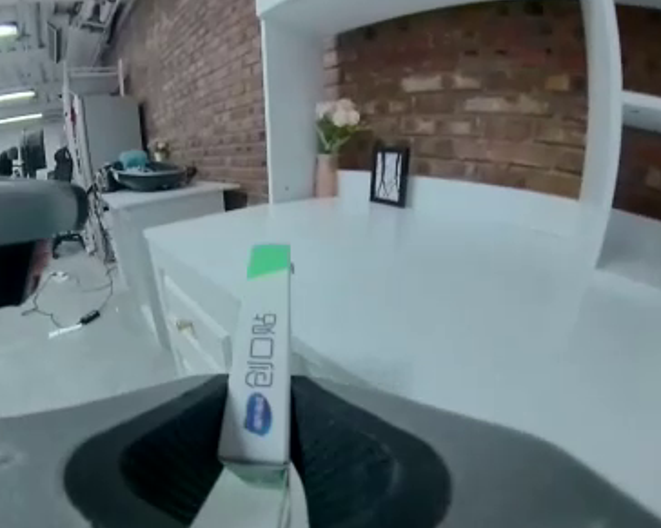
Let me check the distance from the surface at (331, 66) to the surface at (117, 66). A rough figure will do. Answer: 3319mm
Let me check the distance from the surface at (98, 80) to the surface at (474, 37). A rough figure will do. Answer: 3487mm
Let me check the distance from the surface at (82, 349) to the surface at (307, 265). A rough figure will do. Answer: 1468mm
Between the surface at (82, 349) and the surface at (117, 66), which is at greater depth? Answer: The surface at (117, 66)
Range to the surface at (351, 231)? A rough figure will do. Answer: 561mm
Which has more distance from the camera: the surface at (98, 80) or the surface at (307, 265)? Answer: The surface at (98, 80)
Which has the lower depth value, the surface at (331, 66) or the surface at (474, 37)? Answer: The surface at (474, 37)
